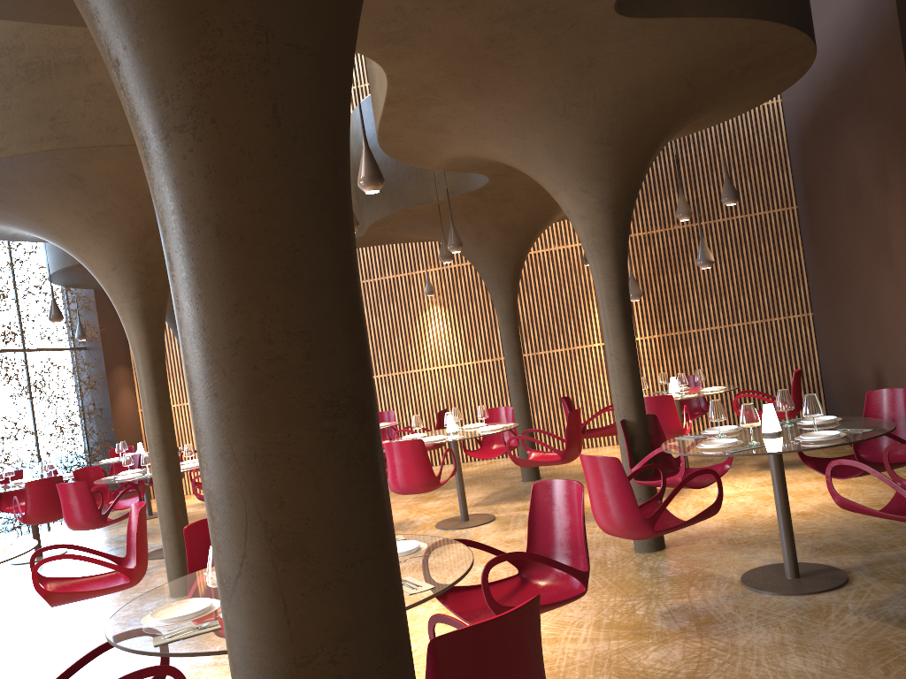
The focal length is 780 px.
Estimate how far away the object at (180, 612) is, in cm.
339.5
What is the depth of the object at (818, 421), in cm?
626.3
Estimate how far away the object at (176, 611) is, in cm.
339.4
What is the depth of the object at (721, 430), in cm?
653.4
